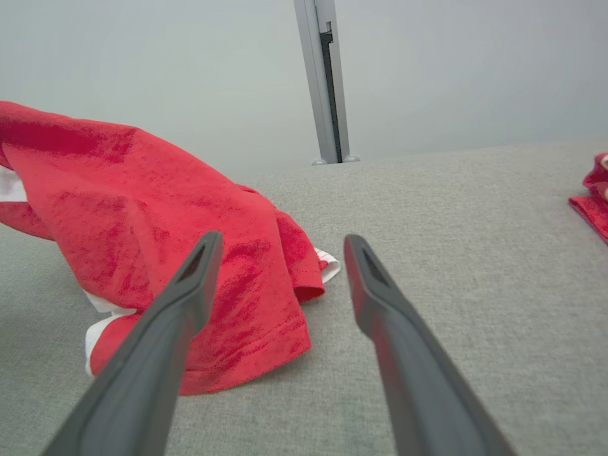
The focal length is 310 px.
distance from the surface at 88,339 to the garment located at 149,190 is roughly ten centimetres
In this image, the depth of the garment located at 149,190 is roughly twenty centimetres.
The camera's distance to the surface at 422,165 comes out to thirty-five centimetres.
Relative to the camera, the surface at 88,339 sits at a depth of eighteen centimetres.
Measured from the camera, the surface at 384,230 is twenty-five centimetres away.
